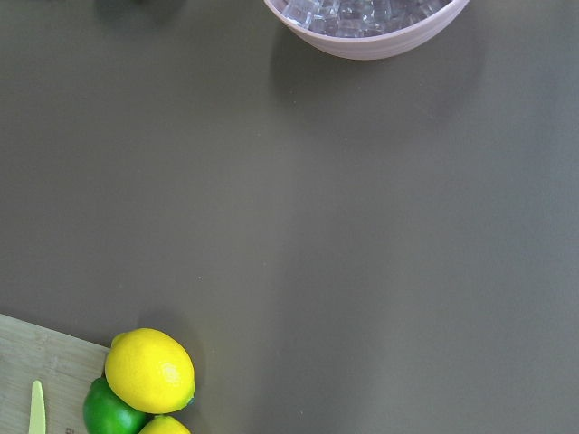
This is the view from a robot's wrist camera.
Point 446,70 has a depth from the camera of 38 cm.
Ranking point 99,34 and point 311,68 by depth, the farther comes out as point 99,34.
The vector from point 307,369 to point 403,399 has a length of 9 cm.
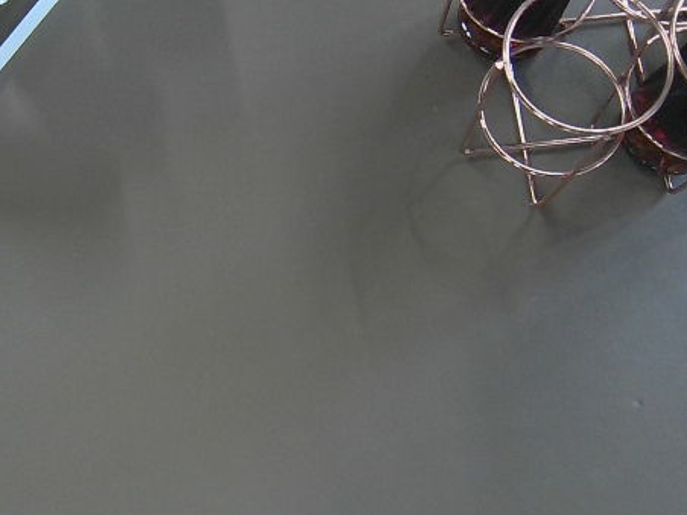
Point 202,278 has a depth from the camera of 46 cm.
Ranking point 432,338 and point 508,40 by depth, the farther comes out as point 432,338.
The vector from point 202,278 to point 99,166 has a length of 11 cm.
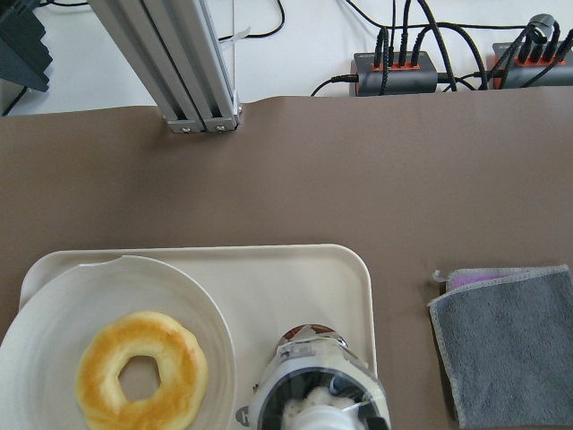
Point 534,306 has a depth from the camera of 35 cm.
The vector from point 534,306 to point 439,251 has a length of 9 cm.
